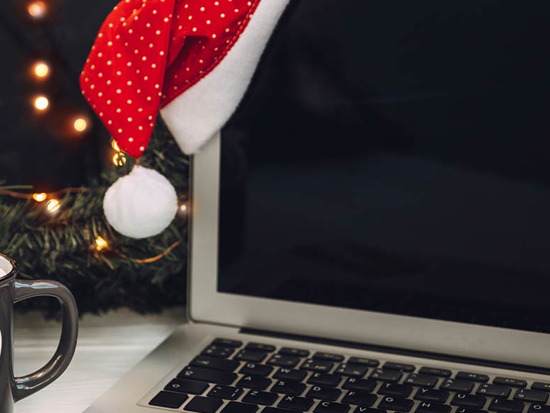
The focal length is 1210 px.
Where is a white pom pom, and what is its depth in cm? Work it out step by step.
Location: (141, 203)
Edges: (106, 217), (174, 190)
Size in the image = √((174 − 106)² + (217 − 190)²) = 73 px
True size ≈ 4.2 cm
Depth = focal length × true size ÷ size in the image = 1210 × 4.2 ÷ 73 = 69.6 cm
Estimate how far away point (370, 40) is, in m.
0.679
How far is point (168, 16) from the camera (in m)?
0.659
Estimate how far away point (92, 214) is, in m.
0.746
